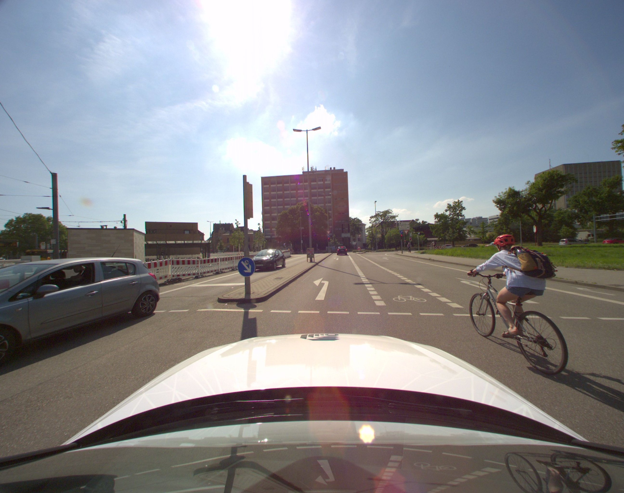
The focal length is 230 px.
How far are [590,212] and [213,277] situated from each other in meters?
101

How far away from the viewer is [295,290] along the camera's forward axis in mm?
8170

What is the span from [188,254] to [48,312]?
132 ft

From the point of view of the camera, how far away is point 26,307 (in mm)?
3466

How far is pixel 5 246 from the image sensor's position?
27.5 metres

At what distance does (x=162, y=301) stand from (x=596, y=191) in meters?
108

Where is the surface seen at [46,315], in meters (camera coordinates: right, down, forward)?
(-4.31, 1.11, 3.72)

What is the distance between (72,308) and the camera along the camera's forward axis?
4.02 metres

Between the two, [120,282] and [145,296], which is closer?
[120,282]

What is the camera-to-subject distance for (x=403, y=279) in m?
10.4

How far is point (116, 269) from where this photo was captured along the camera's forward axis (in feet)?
16.5

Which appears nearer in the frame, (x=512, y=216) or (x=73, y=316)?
(x=73, y=316)

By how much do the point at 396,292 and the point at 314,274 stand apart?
226 inches

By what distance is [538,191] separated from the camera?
32.7 m

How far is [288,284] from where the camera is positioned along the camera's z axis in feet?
30.8

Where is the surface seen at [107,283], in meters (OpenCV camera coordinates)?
(-4.20, 0.76, 4.70)

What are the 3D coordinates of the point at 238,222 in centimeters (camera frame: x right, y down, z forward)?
(-1117, -323, 3371)

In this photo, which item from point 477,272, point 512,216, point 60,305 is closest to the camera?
point 477,272

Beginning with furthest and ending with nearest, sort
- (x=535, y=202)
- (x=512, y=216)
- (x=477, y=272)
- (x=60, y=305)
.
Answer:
(x=512, y=216) → (x=535, y=202) → (x=60, y=305) → (x=477, y=272)

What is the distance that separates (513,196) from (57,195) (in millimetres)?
52460

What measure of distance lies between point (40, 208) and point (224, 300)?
734 inches

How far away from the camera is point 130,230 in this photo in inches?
527

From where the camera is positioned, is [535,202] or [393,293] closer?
[393,293]
